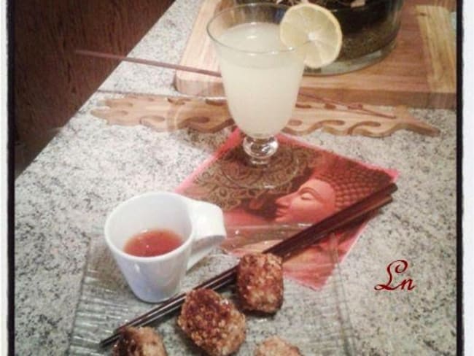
Operator: Need depth of the point at [62, 93] from the camera.
Robot: 692 mm.
Operator: Distance of the carved wooden ornament from the lens?
Robot: 680 mm.
Operator: From the camera, how far is the white ceramic cup?
Robot: 525 mm.
